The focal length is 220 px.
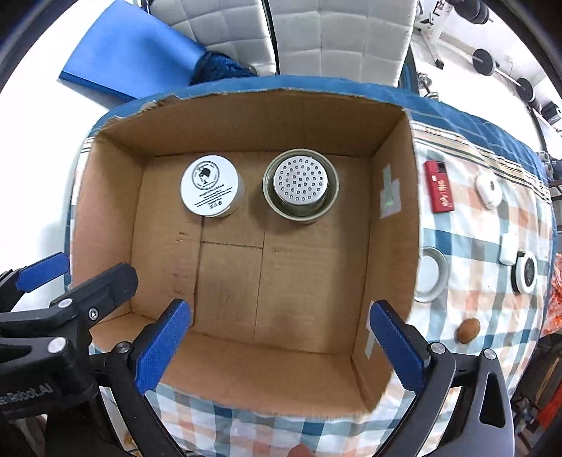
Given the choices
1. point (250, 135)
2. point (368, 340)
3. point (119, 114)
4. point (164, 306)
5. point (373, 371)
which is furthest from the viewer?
point (119, 114)

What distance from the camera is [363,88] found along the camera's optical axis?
23.6 centimetres

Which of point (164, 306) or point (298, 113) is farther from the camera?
point (164, 306)

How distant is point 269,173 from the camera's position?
7.88 inches

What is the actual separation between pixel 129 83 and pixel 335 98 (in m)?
0.590

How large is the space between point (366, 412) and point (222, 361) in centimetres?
15.1

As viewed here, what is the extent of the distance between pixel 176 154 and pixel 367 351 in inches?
13.28

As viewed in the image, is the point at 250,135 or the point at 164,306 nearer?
the point at 250,135

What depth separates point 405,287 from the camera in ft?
0.447

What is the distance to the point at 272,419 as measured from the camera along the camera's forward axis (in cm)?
23.7

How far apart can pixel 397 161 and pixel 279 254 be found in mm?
158

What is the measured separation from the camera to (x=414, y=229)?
13.2 cm

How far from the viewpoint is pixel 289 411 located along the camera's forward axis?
5.20 inches

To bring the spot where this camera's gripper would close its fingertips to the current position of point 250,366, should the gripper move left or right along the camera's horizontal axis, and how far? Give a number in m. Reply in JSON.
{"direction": "left", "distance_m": 0.030}

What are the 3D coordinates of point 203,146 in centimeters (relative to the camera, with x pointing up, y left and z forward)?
(11.7, 9.5, 24.4)

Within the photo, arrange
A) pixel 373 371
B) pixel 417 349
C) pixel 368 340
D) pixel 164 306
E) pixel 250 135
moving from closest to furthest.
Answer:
pixel 417 349 < pixel 373 371 < pixel 368 340 < pixel 250 135 < pixel 164 306

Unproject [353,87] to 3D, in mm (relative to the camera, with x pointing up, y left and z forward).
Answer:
(213, -105, 238)

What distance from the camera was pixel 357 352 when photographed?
0.207 metres

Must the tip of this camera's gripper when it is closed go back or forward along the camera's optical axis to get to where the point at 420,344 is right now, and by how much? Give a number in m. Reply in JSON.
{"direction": "back", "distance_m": 0.064}

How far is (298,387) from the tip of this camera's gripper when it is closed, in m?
0.107

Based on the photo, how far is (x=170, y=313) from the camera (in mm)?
91

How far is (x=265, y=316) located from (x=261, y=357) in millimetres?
50

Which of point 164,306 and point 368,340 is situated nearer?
point 368,340

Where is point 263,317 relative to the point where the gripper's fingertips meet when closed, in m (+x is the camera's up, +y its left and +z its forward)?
(-0.056, 0.018, 0.115)

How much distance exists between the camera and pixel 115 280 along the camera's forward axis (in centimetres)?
8.9

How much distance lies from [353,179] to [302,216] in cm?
8.9

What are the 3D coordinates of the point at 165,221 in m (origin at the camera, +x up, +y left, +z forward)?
(0.024, 0.153, 0.265)
